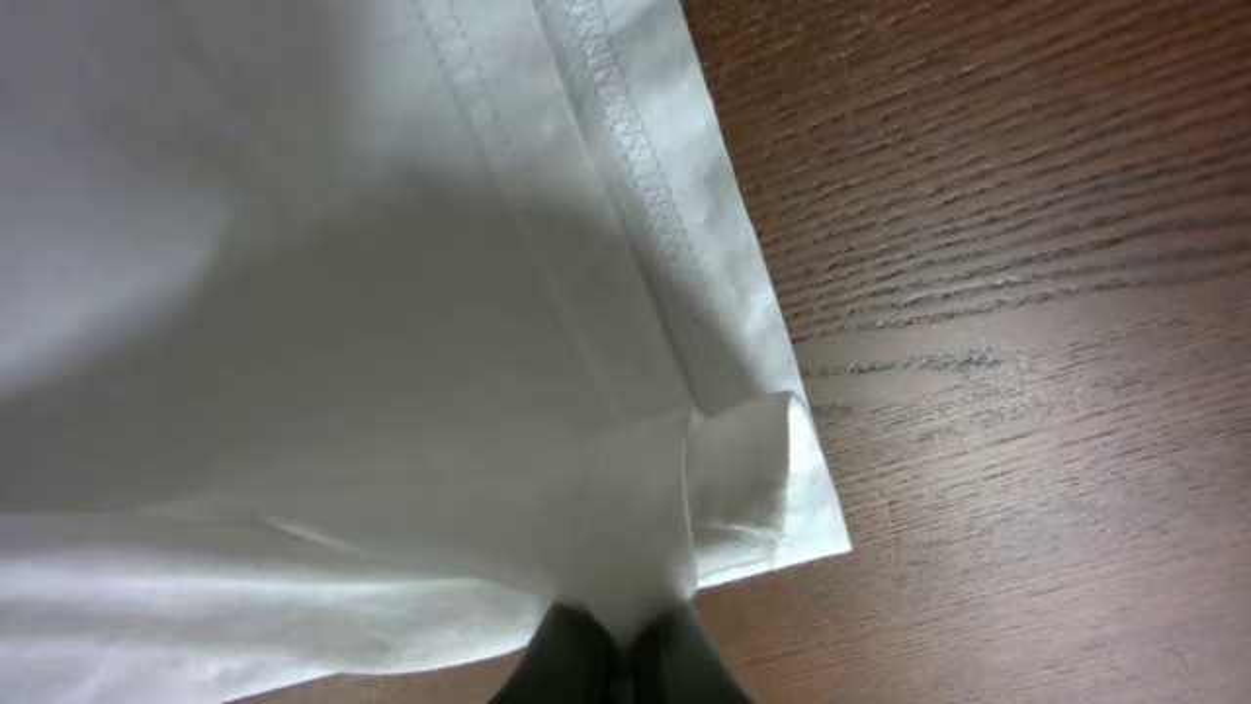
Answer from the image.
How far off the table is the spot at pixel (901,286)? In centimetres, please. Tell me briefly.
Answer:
Measured up from the table, the spot at pixel (901,286) is at 0.0 cm.
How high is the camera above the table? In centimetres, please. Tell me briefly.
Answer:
The camera is 13.1 cm above the table.
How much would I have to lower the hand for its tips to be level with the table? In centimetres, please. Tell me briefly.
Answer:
The tool tip's height over the table is 5.9 cm.
